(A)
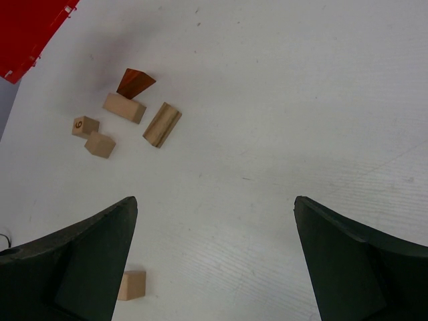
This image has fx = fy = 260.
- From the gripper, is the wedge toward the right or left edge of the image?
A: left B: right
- A
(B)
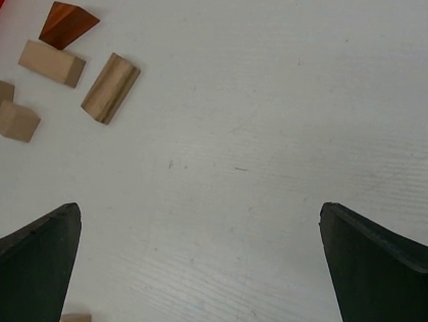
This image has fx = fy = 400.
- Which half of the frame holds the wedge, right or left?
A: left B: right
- A
